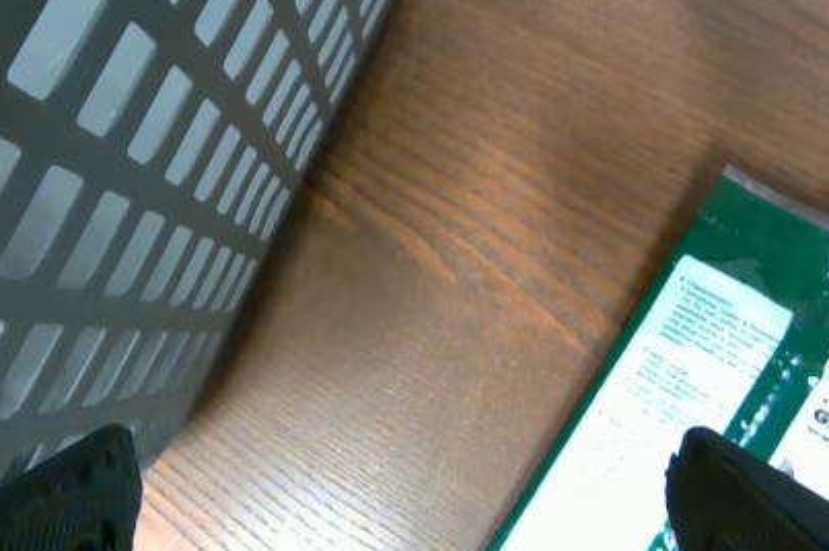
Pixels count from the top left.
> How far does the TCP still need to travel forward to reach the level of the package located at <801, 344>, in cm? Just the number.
15.9
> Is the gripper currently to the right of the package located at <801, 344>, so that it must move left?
No.
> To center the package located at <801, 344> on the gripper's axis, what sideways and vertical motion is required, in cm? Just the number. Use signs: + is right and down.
17.0, 9.4
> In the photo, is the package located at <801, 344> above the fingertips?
Yes.
